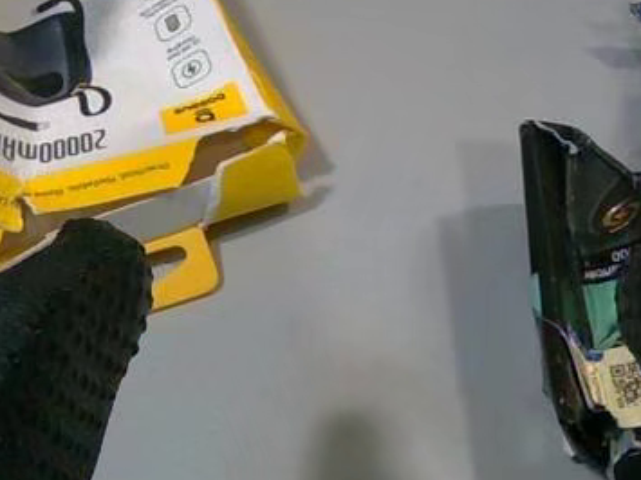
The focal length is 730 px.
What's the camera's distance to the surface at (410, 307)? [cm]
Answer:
around 18.2 cm
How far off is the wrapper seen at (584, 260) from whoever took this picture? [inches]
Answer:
around 6.8 in
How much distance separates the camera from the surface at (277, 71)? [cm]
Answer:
around 26.4 cm
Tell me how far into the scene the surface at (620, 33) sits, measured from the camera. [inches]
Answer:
around 10.8 in
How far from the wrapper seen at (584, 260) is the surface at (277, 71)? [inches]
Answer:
around 5.5 in
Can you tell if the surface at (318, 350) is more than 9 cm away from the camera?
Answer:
yes
